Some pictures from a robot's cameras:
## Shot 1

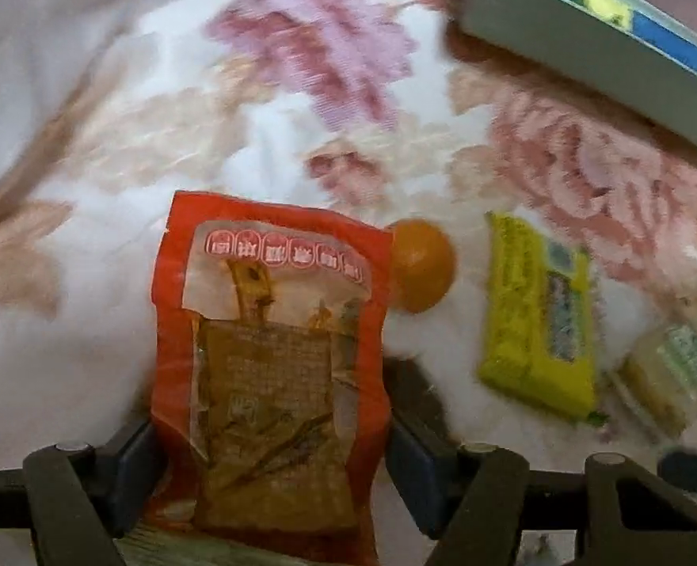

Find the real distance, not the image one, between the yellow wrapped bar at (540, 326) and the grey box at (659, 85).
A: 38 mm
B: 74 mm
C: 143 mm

C

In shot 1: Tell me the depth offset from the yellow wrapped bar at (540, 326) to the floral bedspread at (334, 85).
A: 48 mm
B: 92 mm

A

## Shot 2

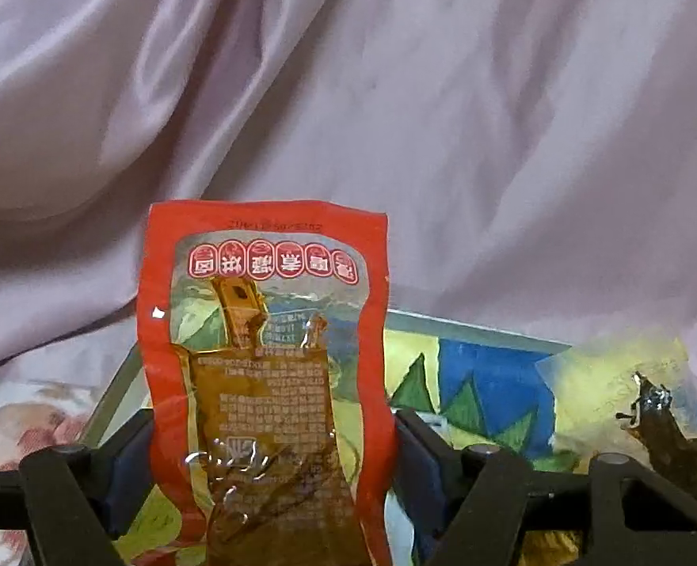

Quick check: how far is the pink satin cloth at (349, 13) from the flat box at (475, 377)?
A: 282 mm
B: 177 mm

A

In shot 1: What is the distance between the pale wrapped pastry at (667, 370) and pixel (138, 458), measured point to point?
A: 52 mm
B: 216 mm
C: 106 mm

B

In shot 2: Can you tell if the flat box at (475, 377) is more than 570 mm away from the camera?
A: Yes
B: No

B

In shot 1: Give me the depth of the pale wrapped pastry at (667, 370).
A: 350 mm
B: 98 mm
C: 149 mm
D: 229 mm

D

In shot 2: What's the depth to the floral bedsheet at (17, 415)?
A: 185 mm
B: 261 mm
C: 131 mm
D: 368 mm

B

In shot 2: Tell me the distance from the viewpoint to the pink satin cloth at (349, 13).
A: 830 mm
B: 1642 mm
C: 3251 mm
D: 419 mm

D

